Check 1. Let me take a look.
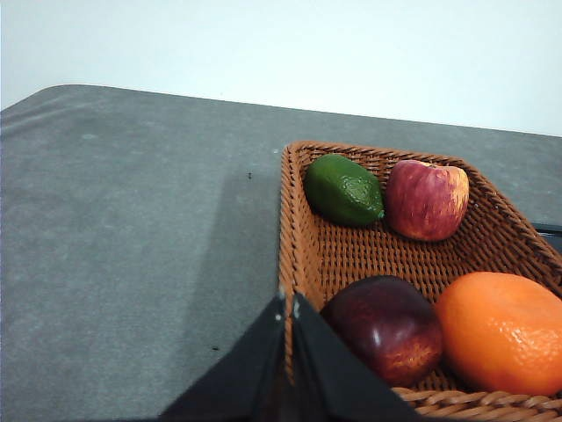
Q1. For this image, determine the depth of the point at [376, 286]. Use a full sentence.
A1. By my estimate, the point at [376, 286] is 0.219 metres from the camera.

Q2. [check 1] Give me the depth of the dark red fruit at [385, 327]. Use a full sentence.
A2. The image puts the dark red fruit at [385, 327] at a depth of 0.199 metres.

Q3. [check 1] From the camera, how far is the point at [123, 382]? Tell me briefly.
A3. The point at [123, 382] is at a depth of 0.231 metres.

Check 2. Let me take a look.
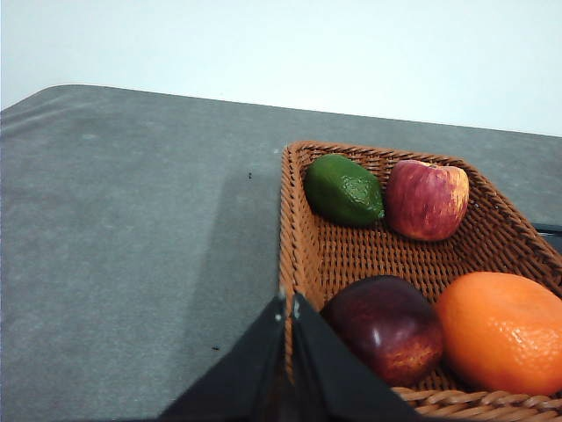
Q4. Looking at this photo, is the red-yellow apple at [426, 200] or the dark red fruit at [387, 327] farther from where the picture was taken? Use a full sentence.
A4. Looking at the red-yellow apple at [426, 200] and the dark red fruit at [387, 327], the one further back is the red-yellow apple.

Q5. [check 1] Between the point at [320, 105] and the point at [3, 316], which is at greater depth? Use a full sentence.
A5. Of the point at [320, 105] and the point at [3, 316], the one farther from the camera is the point at [320, 105].

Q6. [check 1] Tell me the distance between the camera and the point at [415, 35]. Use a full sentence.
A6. Relative to the camera, the point at [415, 35] sits at a depth of 0.658 metres.

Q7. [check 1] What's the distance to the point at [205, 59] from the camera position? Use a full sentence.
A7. Looking through the camera, the point at [205, 59] is about 0.673 metres away.

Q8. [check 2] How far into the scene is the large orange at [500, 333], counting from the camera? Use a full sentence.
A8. Looking through the camera, the large orange at [500, 333] is about 0.208 metres away.

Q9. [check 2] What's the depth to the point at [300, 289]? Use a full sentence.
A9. The range from the camera to the point at [300, 289] is 0.217 metres.

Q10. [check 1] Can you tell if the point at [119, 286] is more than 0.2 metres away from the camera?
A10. yes

